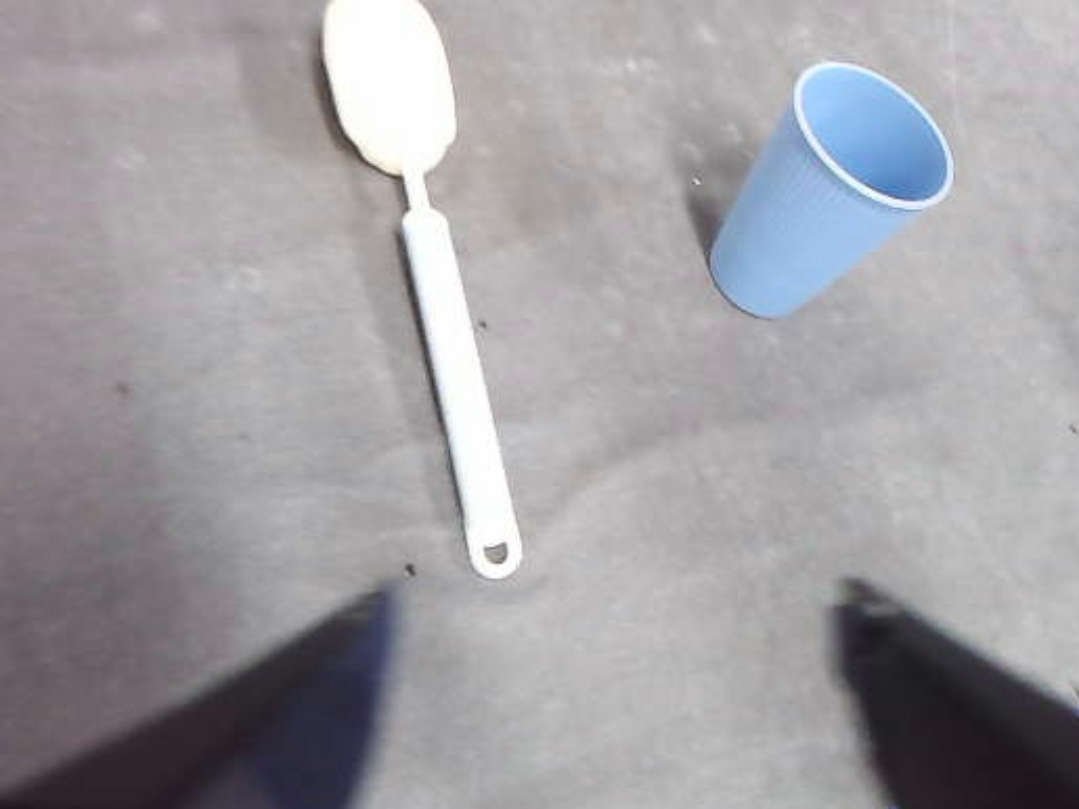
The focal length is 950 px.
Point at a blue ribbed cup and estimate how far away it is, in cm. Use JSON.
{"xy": [820, 221], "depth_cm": 41.7}
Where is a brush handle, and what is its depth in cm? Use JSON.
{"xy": [451, 346], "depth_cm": 38.8}
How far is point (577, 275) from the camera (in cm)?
46.2
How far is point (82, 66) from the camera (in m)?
0.411
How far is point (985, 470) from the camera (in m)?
0.504
